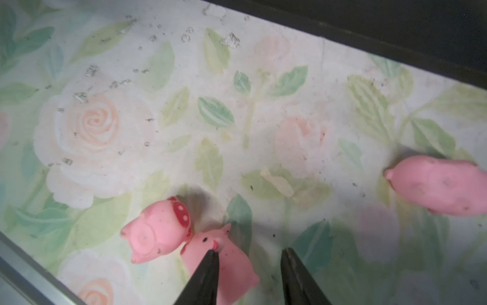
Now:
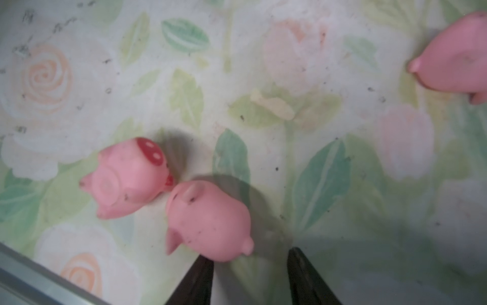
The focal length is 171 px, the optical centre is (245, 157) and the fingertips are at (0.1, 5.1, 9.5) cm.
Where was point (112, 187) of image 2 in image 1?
[147, 240]
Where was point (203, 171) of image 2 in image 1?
[214, 225]
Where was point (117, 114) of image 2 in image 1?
[151, 165]
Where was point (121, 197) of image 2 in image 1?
[155, 250]
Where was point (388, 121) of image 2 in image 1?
[365, 213]
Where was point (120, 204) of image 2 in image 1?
[151, 254]
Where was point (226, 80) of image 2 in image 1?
[243, 154]
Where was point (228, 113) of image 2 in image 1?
[241, 182]
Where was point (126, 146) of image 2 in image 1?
[164, 210]
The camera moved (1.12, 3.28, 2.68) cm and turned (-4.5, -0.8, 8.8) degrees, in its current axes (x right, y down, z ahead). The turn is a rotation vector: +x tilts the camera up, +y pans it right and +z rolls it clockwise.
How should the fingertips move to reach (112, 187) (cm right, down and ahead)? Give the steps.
Same point in image 1: (147, 240)
Lens distortion: small
Without the rotation = (147, 240) rotated by (4.5, 0.8, -8.8) degrees = (166, 237)
Parallax in x = 166 - 112 = 54 px
Pixels from centre = 166 - 245 = -79 px
Depth = (focal length · move right - pixels from centre · move ahead) / parallax = (171 · 1.12 - (-79) · 2.68) / 54 = (191.52 - (-211.72)) / 54 = 403.24 / 54 = 7.5 cm
Right of the camera = (x - centre x) · depth / focal length = (112 - 245) · 7.5 / 171 = -5.8 cm
Down from the camera = (y - centre y) · depth / focal length = (187 - 157) · 7.5 / 171 = 1.3 cm
Offset = (right, down, depth) - fingertips = (-5.8, 1.3, 7.5) - (0.1, 5.1, 9.5) = (-5.9, -3.8, -2.0) cm
Between the fingers? no
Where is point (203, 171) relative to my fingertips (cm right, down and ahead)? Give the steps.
Same point in image 1: (214, 225)
Lens distortion: small, but non-square pixels can throw off triangulation
Estimated depth ≈ 10.5 cm
Right of the camera = (x - centre x) · depth / focal length = (203 - 245) · 10.5 / 171 = -2.6 cm
Down from the camera = (y - centre y) · depth / focal length = (171 - 157) · 10.5 / 171 = 0.9 cm
Offset = (right, down, depth) - fingertips = (-2.6, 0.9, 10.5) - (0.1, 5.1, 9.5) = (-2.7, -4.2, 1.0) cm
Between the fingers? no
